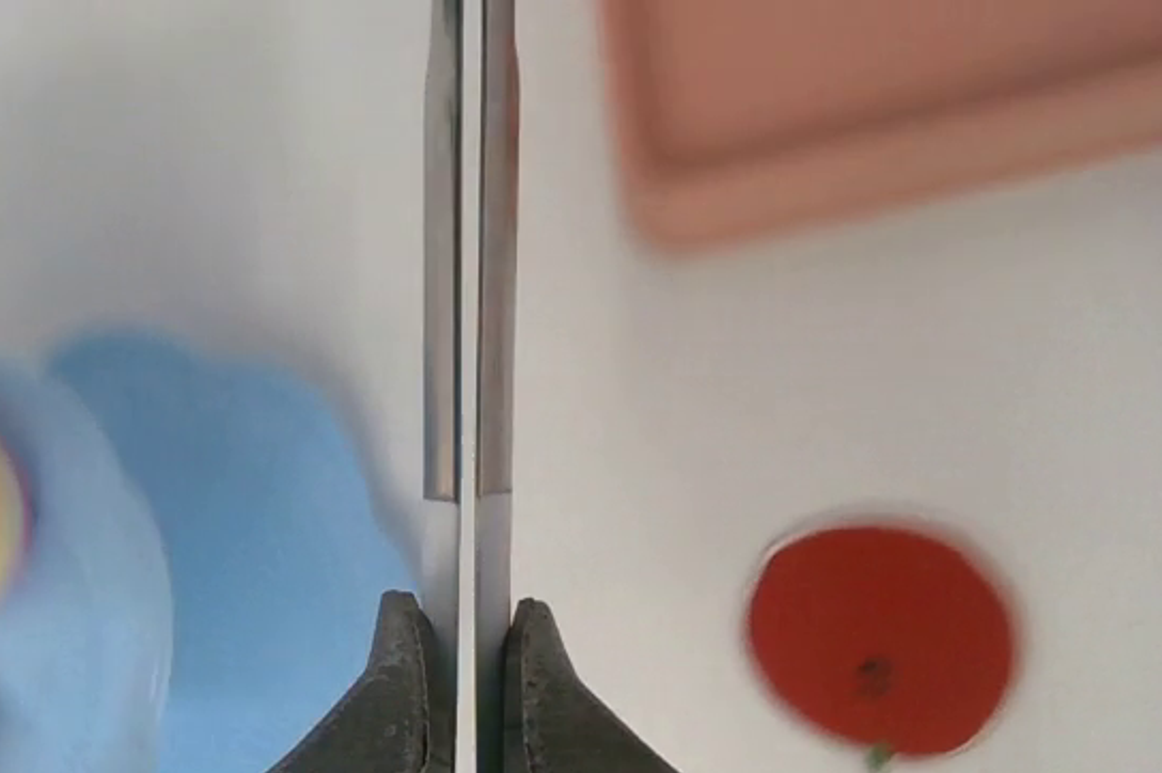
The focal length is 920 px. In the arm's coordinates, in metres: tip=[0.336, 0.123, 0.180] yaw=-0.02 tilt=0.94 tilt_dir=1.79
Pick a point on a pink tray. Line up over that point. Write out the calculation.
Pink tray: at (808, 107)
Going straight down, the gripper lands at: (641, 565)
Gap right in the picture ≈ 0.056 m
Gap up in the picture ≈ 0.151 m
Picture right, in the arm's axes = (cos(yaw), sin(yaw)) = (cos(-0.02), sin(-0.02)) = (1.000, -0.020)
Picture up, in the arm's axes = (-sin(yaw), cos(yaw)) = (0.020, 1.000)
Move = gap right × picture right + gap up × picture up = 0.056 × (1.000, -0.020) + 0.151 × (0.020, 1.000) = (0.059, 0.150) m
New position = tip + move = (0.336, 0.123) + (0.059, 0.150) = (0.395, 0.273) m
Length of the move = √(0.059² + 0.150²) = 0.161 m
Lined up already (within 0.02 m)? 0.161 ≥ 0.02, so no
